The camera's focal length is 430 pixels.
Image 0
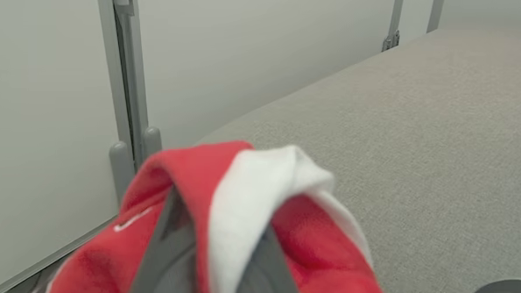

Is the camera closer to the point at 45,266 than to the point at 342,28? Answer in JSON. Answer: {"value": true}
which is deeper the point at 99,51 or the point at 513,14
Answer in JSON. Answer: {"value": "point at 513,14"}
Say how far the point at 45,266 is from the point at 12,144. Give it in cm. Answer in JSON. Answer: {"value_cm": 30.6}
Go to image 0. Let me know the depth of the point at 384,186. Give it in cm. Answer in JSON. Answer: {"value_cm": 47.9}
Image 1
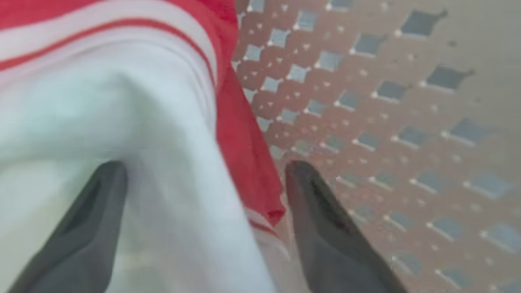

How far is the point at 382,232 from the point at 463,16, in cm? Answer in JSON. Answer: {"value_cm": 6.6}
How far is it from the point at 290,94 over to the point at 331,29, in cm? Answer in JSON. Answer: {"value_cm": 3.1}
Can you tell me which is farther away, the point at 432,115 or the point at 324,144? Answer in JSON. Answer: {"value": "point at 324,144"}
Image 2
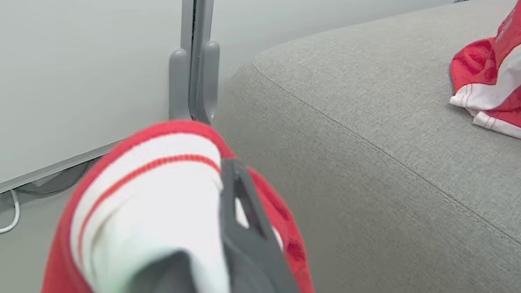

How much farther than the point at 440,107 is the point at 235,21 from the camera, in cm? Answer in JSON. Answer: {"value_cm": 39.6}
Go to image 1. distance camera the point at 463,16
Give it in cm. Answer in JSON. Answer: {"value_cm": 8.0}
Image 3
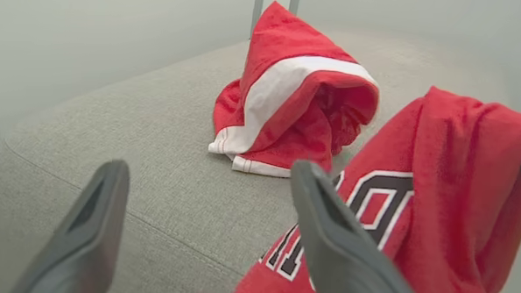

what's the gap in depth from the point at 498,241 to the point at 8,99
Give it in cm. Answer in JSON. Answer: {"value_cm": 54.6}
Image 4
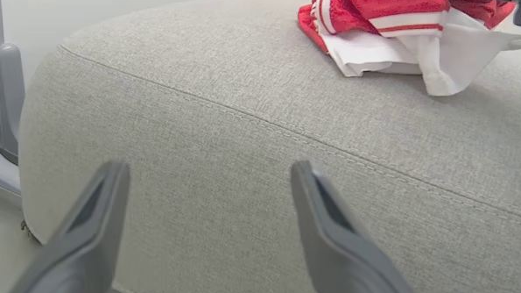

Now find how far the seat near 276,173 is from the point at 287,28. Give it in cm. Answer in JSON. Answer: {"value_cm": 19.3}
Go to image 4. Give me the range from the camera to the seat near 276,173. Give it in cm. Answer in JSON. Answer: {"value_cm": 30.1}
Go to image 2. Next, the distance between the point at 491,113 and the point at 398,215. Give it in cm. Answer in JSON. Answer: {"value_cm": 14.0}
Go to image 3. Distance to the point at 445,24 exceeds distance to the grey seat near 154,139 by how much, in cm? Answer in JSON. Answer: {"value_cm": 86.9}
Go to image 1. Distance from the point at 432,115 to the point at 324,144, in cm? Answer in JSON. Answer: {"value_cm": 4.1}
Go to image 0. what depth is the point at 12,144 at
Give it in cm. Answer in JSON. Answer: {"value_cm": 62.0}
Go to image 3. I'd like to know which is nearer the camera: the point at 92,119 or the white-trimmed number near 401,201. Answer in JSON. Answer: {"value": "white-trimmed number near 401,201"}
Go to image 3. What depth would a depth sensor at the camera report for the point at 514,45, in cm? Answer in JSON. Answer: {"value_cm": 125.5}
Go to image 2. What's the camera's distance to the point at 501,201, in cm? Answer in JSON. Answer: {"value_cm": 37.7}
